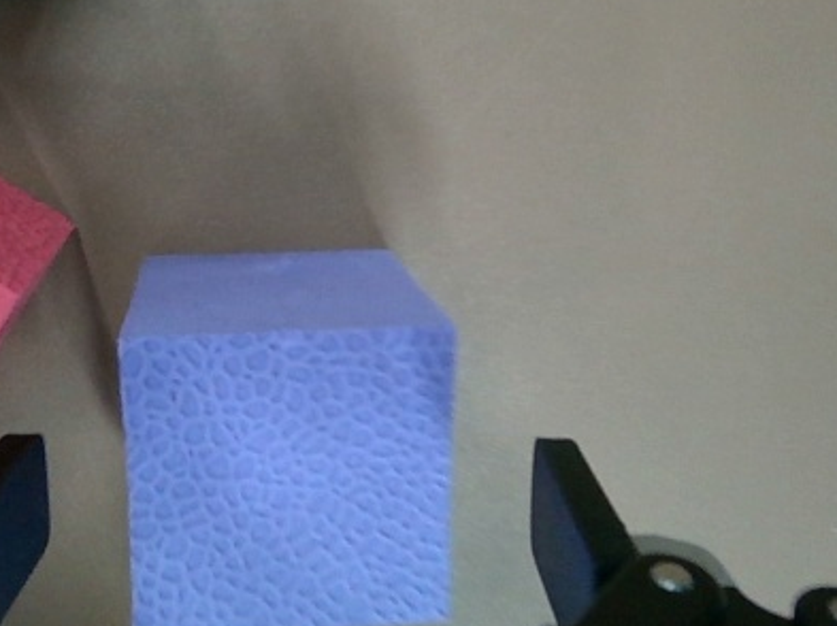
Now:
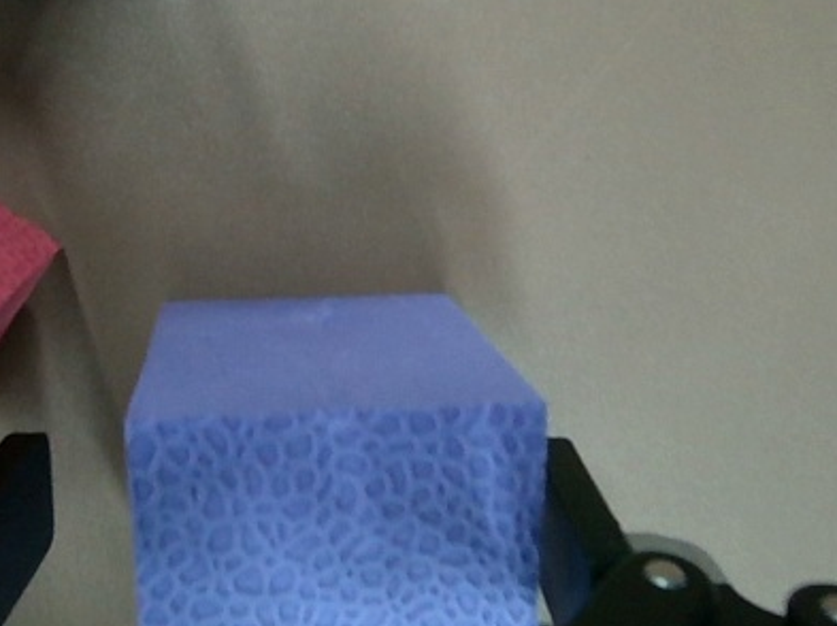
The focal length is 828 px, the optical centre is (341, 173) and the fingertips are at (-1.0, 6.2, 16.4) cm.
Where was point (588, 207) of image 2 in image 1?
[510, 176]
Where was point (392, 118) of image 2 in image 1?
[342, 98]
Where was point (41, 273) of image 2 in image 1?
[61, 247]
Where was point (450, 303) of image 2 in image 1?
[390, 256]
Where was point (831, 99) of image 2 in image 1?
[722, 84]
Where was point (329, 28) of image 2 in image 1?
[288, 21]
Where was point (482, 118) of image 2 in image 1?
[418, 98]
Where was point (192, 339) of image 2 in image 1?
[172, 282]
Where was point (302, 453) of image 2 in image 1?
[260, 366]
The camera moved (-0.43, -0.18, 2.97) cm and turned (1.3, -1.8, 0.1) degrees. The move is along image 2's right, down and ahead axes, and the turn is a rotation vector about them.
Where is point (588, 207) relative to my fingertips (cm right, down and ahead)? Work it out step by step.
In image 1: (510, 176)
Lens distortion: small
Without the rotation = (510, 176) rotated by (-1.3, 1.8, -0.1) degrees = (537, 195)
Disparity in x = 537 - 588 = -51 px
Pixels from centre = 537 - 341 = 196 px
Depth = (focal length · move right - pixels from centre · move ahead) / disparity = (828 · (-0.43) - 196 · 2.97) / (-51) = (-356.04 - 582.12) / (-51) = -938.16 / (-51) = 18.4 cm
Right of the camera = (x - centre x) · depth / focal length = (588 - 341) · 18.4 / 828 = 5.5 cm
Down from the camera = (y - centre y) · depth / focal length = (207 - 173) · 18.4 / 828 = 0.8 cm
Offset = (right, down, depth) - fingertips = (5.5, 0.8, 18.4) - (-1.0, 6.2, 16.4) = (6.5, -5.4, 2.0) cm
Between the fingers? no
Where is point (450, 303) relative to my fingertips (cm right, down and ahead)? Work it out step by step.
In image 1: (390, 256)
Lens distortion: small
Without the rotation = (390, 256) rotated by (-1.3, 1.8, -0.1) degrees = (416, 275)
Disparity in x = 416 - 450 = -34 px
Pixels from centre = 416 - 341 = 75 px
Depth = (focal length · move right - pixels from centre · move ahead) / disparity = (828 · (-0.43) - 75 · 2.97) / (-34) = (-356.04 - 222.75) / (-34) = -578.79 / (-34) = 17.0 cm
Right of the camera = (x - centre x) · depth / focal length = (450 - 341) · 17.0 / 828 = 2.2 cm
Down from the camera = (y - centre y) · depth / focal length = (303 - 173) · 17.0 / 828 = 2.7 cm
Offset = (right, down, depth) - fingertips = (2.2, 2.7, 17.0) - (-1.0, 6.2, 16.4) = (3.2, -3.5, 0.6) cm
Between the fingers? no
